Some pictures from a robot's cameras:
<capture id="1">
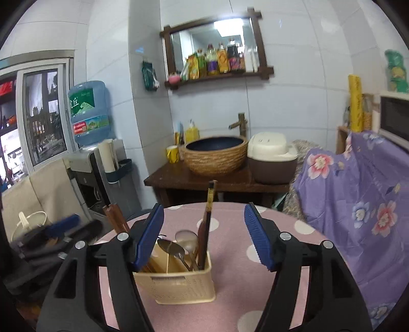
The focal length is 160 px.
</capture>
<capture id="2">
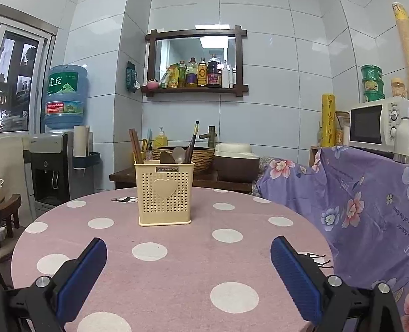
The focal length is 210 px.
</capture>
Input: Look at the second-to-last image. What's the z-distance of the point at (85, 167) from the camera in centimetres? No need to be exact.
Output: 70 centimeters
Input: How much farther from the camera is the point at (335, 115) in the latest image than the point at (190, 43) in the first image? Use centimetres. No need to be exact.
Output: 21 centimeters
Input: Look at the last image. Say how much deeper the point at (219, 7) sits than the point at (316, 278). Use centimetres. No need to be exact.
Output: 123 centimeters
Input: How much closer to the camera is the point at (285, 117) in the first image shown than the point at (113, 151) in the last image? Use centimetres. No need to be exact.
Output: 21 centimeters
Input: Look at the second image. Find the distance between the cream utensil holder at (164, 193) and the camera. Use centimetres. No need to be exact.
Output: 48 centimeters
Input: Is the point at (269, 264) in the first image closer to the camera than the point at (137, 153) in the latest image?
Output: yes
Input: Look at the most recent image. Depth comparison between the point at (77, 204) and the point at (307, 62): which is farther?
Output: the point at (307, 62)
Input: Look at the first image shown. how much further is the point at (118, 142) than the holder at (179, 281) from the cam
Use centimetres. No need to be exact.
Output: 69 centimeters
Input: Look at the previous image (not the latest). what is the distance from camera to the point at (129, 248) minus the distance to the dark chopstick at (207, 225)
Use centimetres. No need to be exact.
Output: -16 centimeters
